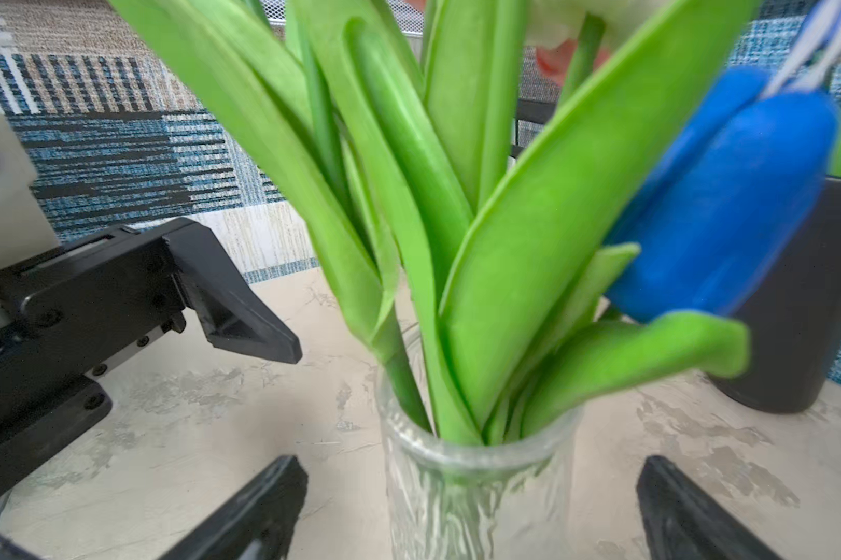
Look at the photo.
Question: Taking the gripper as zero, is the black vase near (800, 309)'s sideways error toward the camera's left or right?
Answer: right

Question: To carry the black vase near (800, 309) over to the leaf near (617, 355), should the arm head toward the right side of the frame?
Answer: no

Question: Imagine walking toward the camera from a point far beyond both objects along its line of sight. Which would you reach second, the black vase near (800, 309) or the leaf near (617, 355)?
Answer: the leaf

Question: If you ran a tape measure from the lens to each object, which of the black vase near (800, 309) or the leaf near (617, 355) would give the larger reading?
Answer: the black vase

